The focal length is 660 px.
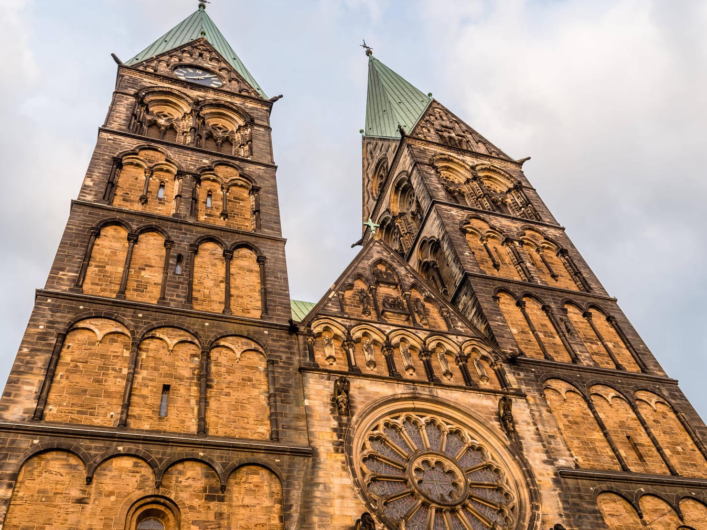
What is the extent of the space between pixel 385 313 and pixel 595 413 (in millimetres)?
5647

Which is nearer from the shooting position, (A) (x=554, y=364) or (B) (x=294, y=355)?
(B) (x=294, y=355)

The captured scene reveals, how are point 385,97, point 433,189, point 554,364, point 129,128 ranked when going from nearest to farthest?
point 554,364
point 129,128
point 433,189
point 385,97

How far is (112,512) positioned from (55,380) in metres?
2.95

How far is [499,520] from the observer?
12780 mm

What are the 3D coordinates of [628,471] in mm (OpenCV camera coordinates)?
(6076, 4562, 14686)

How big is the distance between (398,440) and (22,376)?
721cm

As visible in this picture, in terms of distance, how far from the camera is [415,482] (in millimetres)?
12859

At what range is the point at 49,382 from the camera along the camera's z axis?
11.8 metres

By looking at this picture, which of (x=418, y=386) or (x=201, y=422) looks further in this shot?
(x=418, y=386)

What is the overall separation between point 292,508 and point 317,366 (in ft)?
12.0

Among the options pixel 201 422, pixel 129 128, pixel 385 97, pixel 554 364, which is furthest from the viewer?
pixel 385 97

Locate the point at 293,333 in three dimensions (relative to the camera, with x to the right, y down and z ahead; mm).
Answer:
(-1335, 1540, 14925)

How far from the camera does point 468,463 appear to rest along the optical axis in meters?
13.7

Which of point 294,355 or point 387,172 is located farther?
point 387,172

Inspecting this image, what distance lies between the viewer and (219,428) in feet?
40.0

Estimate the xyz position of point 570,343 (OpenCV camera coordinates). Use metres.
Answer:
(5.97, 2.14, 18.23)

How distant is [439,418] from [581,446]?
348 centimetres

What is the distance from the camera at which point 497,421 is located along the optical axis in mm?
14626

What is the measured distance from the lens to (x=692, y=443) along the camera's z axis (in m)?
16.3

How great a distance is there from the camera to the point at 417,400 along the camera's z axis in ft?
47.6

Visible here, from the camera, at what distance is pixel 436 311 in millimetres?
17830

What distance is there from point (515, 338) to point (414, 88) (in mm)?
22206
